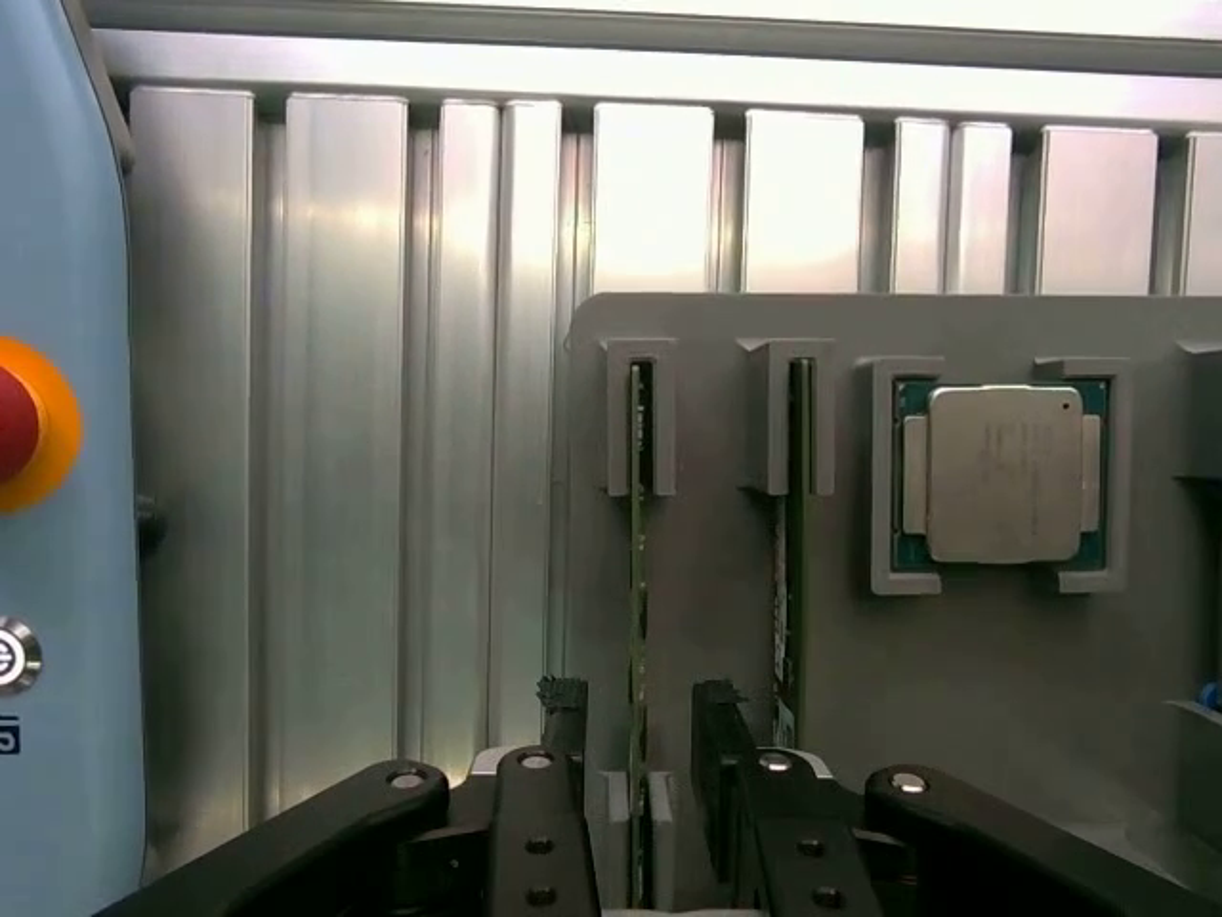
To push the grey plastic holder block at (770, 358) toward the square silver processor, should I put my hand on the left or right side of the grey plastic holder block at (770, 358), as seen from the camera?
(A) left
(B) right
(A)

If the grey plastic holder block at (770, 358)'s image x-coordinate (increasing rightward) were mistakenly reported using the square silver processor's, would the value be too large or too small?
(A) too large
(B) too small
(A)

